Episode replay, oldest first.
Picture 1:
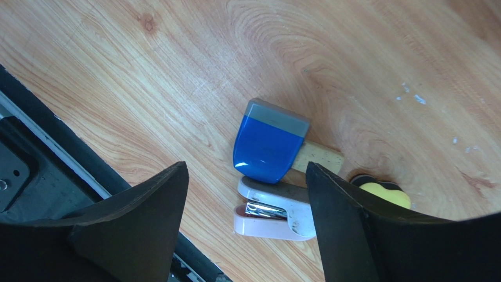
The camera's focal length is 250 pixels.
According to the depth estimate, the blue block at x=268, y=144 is 17cm from the camera.
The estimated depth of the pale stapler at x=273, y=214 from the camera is 18cm.
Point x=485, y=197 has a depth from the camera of 18cm.
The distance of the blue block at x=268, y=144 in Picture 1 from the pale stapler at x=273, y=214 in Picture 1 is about 5cm.
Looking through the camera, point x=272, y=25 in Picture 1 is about 17cm away.
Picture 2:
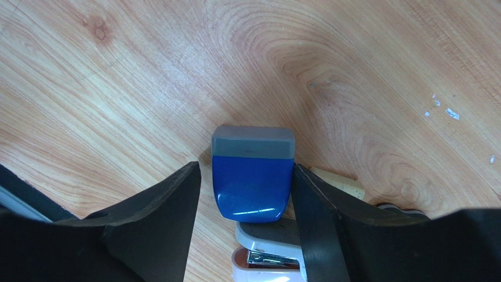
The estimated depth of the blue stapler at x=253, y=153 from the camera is 13cm.
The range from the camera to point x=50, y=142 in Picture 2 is 16cm.
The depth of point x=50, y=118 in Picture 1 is 22cm.
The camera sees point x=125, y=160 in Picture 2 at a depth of 16cm.
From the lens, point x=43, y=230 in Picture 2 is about 4cm away.
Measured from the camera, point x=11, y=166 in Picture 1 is 22cm away.
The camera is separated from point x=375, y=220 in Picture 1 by 7cm.
